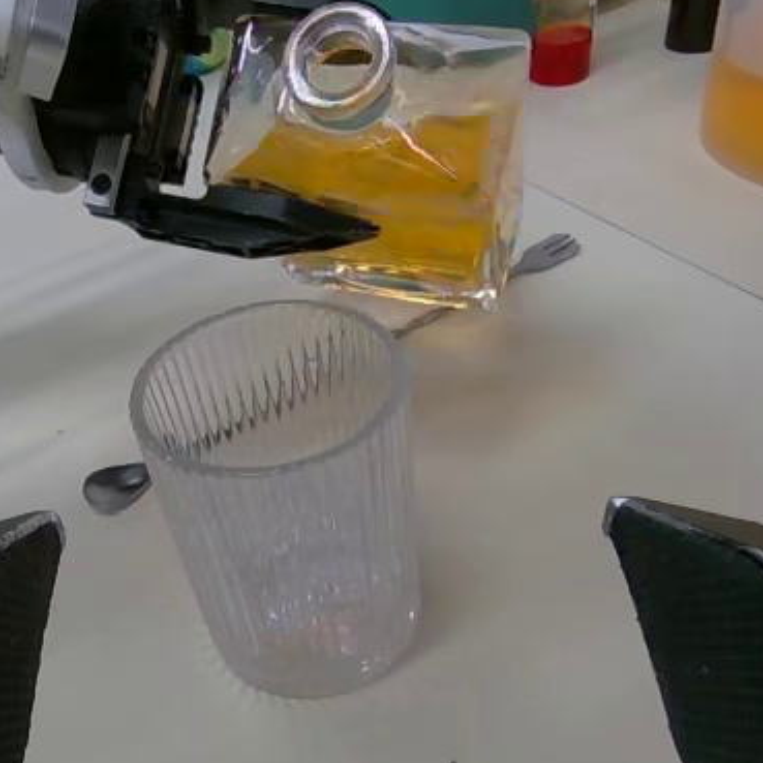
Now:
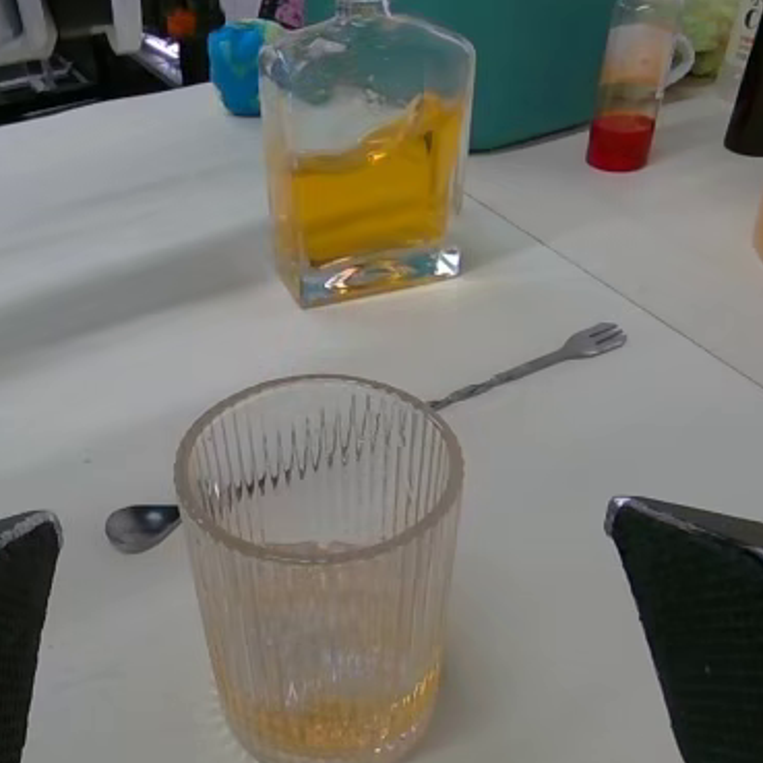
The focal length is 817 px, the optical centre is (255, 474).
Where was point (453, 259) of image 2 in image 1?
hidden
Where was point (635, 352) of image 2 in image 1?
[592, 259]
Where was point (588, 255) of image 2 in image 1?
[537, 171]
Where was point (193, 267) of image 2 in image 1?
hidden
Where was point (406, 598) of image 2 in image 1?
[366, 505]
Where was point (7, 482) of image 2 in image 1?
out of view
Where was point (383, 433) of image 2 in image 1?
[333, 354]
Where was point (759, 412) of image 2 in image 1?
[717, 302]
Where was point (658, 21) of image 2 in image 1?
out of view
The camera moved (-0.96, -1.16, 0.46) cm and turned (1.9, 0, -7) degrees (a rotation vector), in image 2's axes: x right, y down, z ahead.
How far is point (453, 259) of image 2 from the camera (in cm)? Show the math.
Same point in image 1: hidden, so can't triangulate
Depth by eye ≈ 42.9 cm
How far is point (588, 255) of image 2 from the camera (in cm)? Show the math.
Same point in image 1: (537, 171)
Lens distortion: small
With the camera's turn undone = (537, 171) rotated by (-1.9, 0, 7) degrees = (567, 237)
Parallax in x = 567 - 588 = -21 px
Pixels from centre = 567 - 255 = 312 px
Depth = (focal length × move right - pixels from centre × move ahead) / parallax = (817 × (-0.96) - 312 × 0.46) / (-21) = (-784.32 - 143.52) / (-21) = -927.84 / (-21) = 44.2 cm
